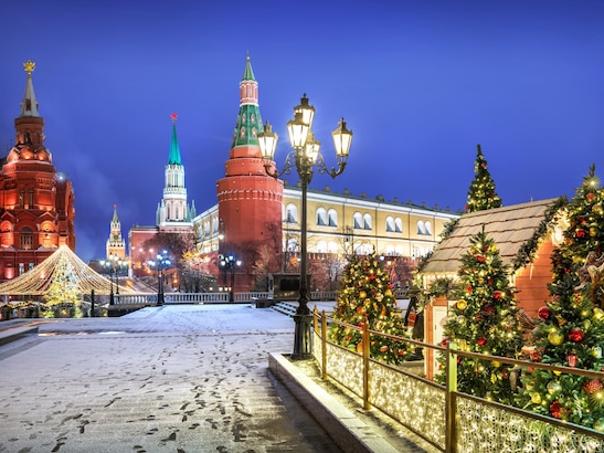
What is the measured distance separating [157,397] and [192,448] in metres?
2.74

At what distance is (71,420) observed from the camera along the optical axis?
7.27 meters

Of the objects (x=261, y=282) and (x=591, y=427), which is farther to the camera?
(x=261, y=282)

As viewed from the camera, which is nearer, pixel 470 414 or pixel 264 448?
pixel 470 414

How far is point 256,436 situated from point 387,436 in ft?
5.44

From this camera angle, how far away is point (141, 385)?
961 centimetres

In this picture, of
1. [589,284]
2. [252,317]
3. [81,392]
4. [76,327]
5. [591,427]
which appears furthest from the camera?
[252,317]

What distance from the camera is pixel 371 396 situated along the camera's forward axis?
652 centimetres

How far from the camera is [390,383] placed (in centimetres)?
586

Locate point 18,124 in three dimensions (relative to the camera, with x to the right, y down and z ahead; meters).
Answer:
(-34.68, -12.48, 71.90)

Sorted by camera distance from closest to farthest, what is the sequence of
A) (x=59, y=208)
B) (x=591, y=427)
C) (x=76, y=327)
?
(x=591, y=427) → (x=76, y=327) → (x=59, y=208)

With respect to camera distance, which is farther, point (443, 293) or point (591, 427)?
point (443, 293)

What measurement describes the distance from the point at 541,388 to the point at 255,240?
2198 inches

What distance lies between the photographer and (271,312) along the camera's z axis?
1174 inches

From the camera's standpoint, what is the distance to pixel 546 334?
14.9 ft

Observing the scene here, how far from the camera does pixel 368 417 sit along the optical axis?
20.8 feet

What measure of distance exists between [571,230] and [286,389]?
5.08 metres

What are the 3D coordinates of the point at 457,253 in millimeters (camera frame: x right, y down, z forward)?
(2674, 465, 9936)

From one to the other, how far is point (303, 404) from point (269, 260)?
52024 mm

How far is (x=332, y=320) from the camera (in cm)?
836

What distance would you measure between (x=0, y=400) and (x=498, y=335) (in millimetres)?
7007

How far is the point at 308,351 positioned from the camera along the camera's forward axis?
1097cm

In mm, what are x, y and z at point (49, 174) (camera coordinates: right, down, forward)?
(-30275, -6279, 70369)
